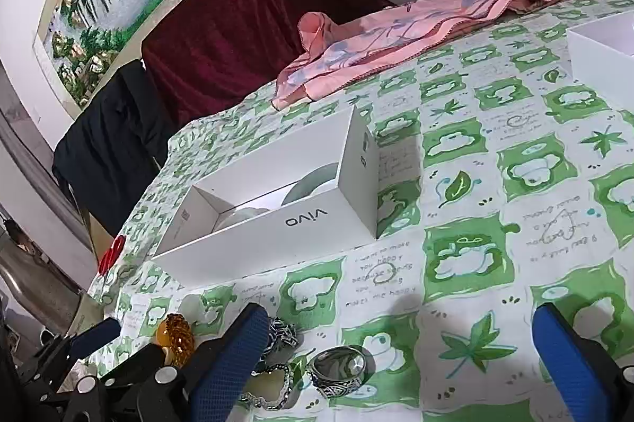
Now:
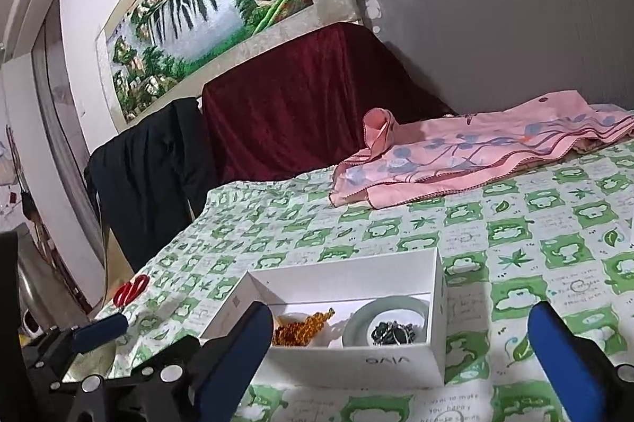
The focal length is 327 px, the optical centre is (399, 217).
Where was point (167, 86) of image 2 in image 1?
[110, 59]
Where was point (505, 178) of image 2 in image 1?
[440, 45]
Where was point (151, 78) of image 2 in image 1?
[94, 58]
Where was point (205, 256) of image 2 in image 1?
[169, 195]
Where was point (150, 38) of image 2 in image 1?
[83, 22]
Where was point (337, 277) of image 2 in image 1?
[267, 162]
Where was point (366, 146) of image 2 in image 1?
[304, 50]
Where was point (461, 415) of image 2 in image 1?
[393, 266]
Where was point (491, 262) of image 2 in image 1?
[423, 116]
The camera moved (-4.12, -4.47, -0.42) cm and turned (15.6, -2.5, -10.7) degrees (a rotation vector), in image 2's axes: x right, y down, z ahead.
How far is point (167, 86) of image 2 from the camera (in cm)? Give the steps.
Match in image 1: (110, 59)
Lens distortion: too large to triangulate
Depth by eye ≈ 85.8 cm
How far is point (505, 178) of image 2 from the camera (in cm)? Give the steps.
Match in image 1: (440, 45)
Lens distortion: too large to triangulate
Depth by eye ≈ 41.2 cm
